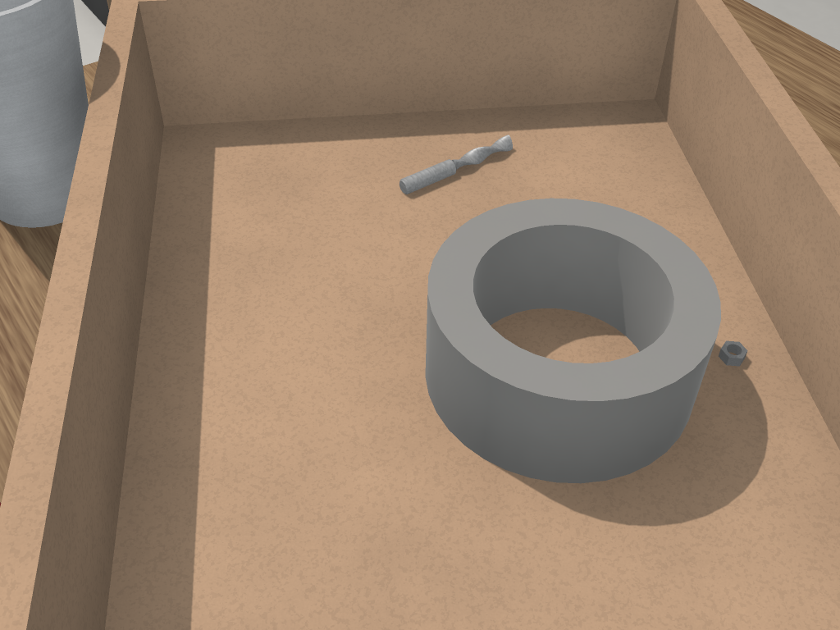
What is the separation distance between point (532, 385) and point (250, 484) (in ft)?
0.369

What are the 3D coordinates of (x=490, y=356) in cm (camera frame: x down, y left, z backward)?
(1.5, -2.5, -34.1)

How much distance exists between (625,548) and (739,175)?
19.4 centimetres

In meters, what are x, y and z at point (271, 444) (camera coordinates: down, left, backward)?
(0.050, 0.057, -0.372)

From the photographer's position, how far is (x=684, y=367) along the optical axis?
33.8 centimetres

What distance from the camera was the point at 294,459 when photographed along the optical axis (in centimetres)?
36.7

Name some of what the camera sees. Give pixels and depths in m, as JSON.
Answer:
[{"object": "nut", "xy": [734, 349], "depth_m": 0.408}]

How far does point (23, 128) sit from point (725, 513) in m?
0.331

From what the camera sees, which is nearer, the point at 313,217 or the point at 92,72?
the point at 313,217

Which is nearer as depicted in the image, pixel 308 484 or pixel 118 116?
pixel 308 484

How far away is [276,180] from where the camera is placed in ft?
1.605

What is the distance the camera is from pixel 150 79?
0.489m

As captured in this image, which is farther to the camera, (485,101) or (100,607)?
(485,101)

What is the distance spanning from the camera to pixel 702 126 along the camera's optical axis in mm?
483

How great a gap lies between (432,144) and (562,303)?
0.444 feet

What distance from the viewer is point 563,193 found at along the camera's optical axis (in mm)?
485

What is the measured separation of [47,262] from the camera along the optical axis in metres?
0.448

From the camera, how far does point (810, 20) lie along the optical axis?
8.330 feet
